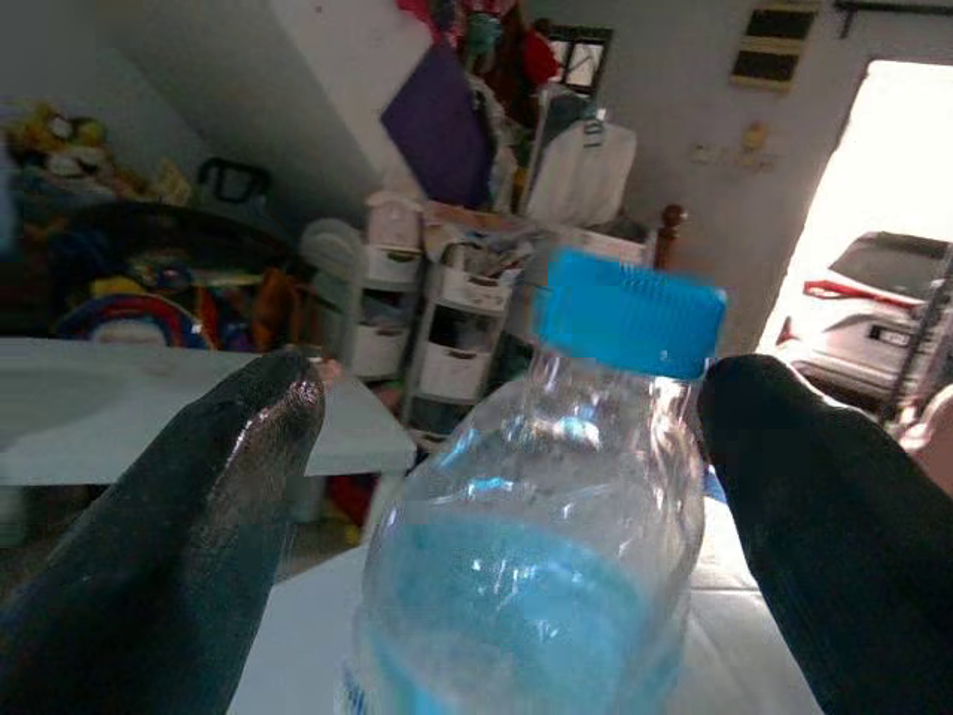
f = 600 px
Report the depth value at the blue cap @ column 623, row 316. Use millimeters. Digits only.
91
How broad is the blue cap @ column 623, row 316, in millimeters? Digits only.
16
